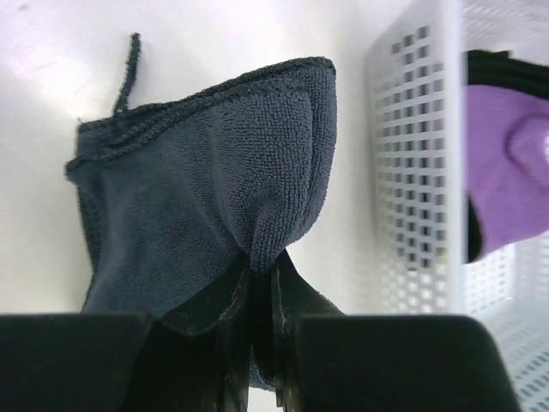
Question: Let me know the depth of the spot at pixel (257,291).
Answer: 11.0 cm

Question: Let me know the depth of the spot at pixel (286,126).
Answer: 11.2 cm

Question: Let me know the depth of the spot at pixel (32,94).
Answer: 17.3 cm

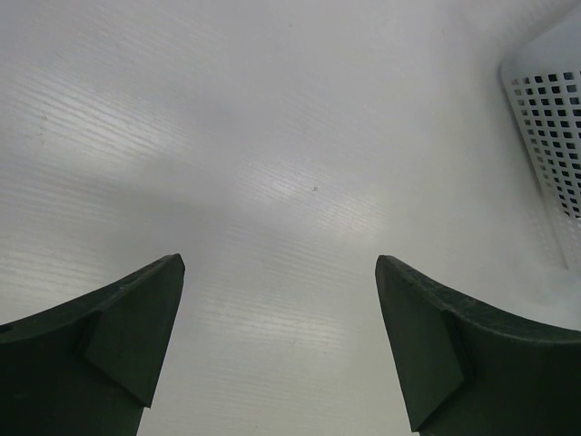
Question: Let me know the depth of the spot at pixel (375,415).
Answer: 34.5 cm

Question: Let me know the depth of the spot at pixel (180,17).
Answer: 23.3 cm

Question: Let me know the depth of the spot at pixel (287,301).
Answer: 29.2 cm

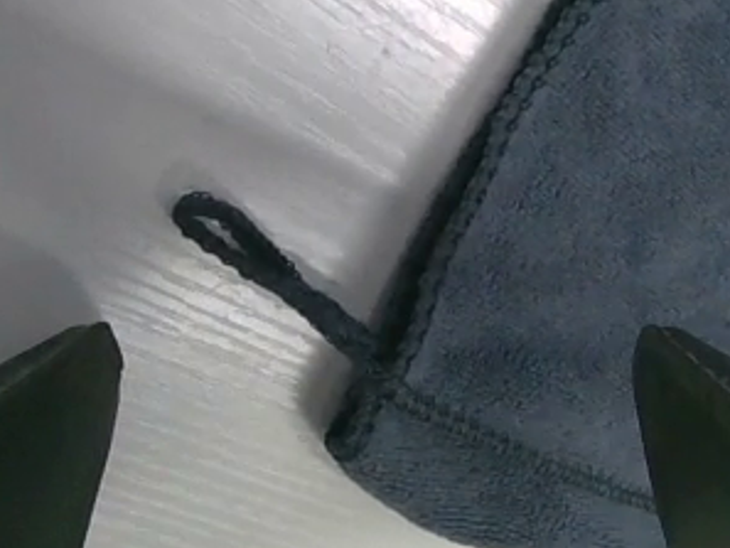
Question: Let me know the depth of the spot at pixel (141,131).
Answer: 14.5 cm

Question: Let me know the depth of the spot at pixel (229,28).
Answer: 14.4 cm

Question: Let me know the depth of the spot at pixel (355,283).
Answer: 17.2 cm

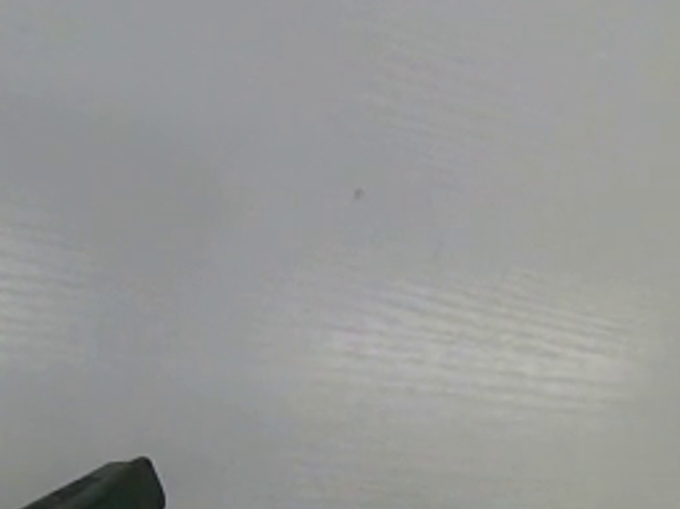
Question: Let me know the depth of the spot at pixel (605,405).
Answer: 30.9 cm

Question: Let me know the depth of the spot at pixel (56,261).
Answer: 26.6 cm

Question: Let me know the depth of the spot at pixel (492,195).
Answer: 30.6 cm

